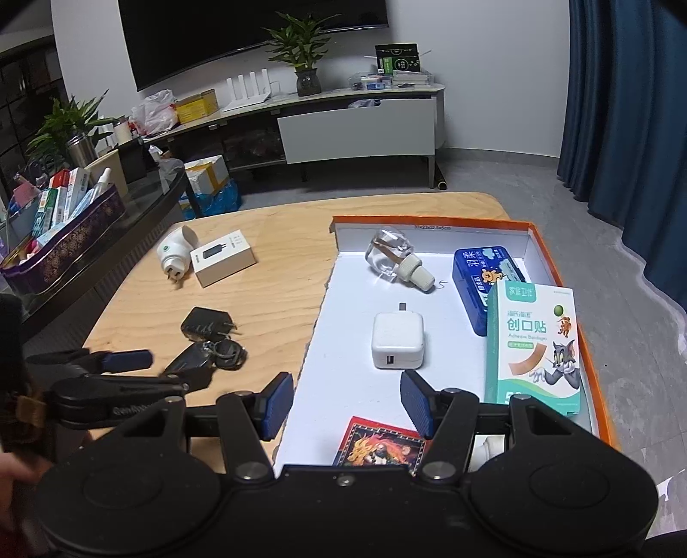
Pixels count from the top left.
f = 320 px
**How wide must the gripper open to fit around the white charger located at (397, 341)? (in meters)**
About 0.042 m.

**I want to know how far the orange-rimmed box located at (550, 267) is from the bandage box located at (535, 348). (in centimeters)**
About 11.0 cm.

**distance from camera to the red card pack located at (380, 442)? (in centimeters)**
About 19.4 cm.

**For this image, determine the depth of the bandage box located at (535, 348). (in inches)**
About 7.8 in.

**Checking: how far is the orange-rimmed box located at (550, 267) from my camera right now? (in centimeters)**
About 26.1 cm.

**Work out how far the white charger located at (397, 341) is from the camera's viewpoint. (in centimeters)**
About 24.5 cm.

